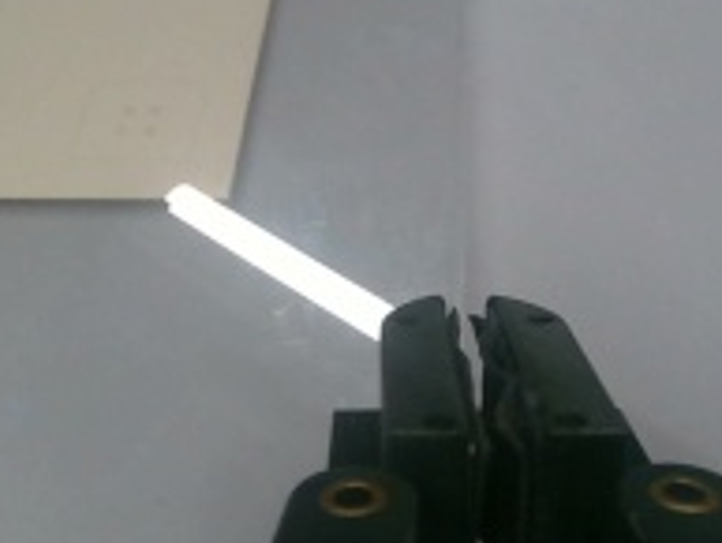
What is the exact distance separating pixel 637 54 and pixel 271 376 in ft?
0.37

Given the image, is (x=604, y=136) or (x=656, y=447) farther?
(x=604, y=136)

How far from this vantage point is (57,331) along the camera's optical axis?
0.16 m

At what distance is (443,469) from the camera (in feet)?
0.25

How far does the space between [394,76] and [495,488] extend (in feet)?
0.40

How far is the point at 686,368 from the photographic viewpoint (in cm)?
14.3

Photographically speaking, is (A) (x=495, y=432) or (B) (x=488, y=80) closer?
(A) (x=495, y=432)

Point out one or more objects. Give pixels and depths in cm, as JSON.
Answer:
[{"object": "card", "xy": [5, 31], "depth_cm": 20.6}]

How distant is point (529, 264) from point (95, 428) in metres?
0.09

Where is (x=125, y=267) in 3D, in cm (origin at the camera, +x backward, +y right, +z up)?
(-16.3, -4.7, 0.1)

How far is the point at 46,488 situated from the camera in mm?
139

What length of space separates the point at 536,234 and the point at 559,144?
2.5 cm

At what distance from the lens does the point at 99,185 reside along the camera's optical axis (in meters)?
0.18

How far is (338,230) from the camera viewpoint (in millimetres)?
165

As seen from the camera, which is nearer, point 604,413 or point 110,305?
point 604,413

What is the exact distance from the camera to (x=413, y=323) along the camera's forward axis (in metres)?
0.10

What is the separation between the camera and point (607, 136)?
0.17 m

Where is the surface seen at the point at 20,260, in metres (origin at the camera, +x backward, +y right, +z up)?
(-0.167, -0.068, 0.002)
